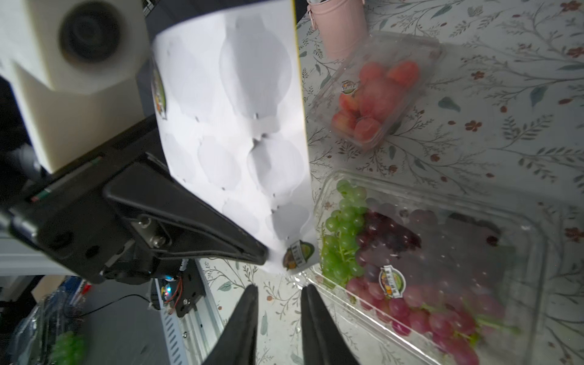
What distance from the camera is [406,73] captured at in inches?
12.00

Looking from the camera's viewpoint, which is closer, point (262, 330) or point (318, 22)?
point (262, 330)

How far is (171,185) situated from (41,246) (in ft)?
0.169

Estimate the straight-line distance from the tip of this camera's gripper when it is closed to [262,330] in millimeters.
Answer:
274

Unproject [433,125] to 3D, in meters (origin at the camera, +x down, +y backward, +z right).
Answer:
(-0.074, -0.300, 0.222)

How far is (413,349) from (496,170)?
0.216 m

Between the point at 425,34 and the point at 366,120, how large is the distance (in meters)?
0.225

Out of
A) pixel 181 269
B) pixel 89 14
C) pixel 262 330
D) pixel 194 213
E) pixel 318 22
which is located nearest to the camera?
pixel 89 14

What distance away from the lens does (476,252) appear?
0.189 meters

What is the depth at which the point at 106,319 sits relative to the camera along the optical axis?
50.7 cm

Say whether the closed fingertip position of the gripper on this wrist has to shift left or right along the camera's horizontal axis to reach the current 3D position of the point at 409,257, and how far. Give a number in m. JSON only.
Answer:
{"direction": "right", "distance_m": 0.123}

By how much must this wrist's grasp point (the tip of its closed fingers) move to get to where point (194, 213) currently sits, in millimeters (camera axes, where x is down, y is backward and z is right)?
(-35, -4, -43)

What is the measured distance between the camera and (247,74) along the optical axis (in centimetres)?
5.8

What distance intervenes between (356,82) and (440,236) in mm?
243

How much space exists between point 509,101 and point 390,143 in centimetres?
14.2

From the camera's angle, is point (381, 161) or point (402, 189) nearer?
point (402, 189)

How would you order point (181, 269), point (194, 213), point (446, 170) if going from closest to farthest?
point (194, 213)
point (446, 170)
point (181, 269)

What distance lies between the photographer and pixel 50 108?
8.5cm

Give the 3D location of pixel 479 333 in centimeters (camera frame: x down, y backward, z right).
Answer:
(12.4, -17.7, 17.1)

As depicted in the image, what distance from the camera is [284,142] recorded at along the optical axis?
70 mm

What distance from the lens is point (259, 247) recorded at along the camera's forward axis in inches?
3.95

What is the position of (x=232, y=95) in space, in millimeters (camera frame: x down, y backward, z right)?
(-23, -61, -15)

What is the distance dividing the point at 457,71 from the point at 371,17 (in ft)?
0.774

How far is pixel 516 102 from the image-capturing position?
260mm

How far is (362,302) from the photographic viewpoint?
0.232 meters

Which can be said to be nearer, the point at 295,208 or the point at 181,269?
the point at 295,208

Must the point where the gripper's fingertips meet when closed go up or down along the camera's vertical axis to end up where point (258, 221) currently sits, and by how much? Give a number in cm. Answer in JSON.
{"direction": "up", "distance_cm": 3.3}
